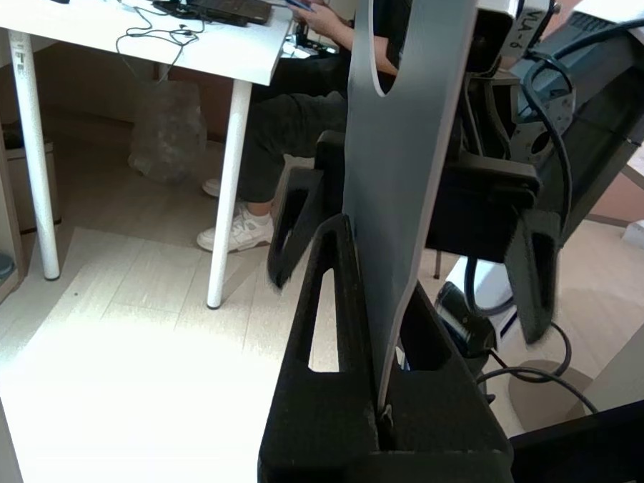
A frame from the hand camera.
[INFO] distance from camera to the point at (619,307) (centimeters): 198.5
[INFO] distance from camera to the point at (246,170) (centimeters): 142.2
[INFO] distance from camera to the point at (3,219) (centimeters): 118.9
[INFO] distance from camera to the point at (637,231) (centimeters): 250.4
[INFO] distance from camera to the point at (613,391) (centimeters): 120.8
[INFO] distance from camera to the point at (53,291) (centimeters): 130.7
